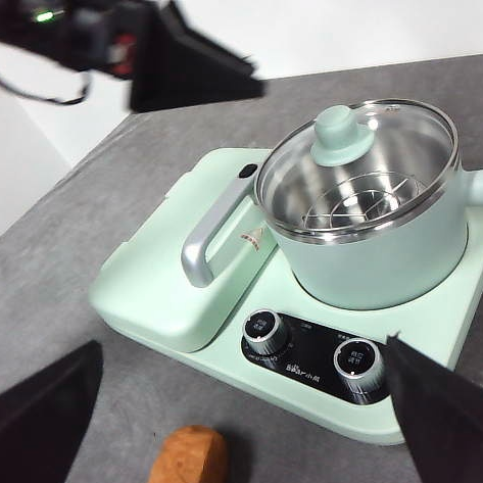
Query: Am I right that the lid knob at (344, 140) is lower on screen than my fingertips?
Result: No.
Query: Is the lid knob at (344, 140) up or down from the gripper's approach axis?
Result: Move the gripper up.
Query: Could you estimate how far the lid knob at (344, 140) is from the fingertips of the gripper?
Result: My estimate: 0.247 m.
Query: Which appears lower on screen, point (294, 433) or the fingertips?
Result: In the photo, point (294, 433) appears lower than the fingertips.
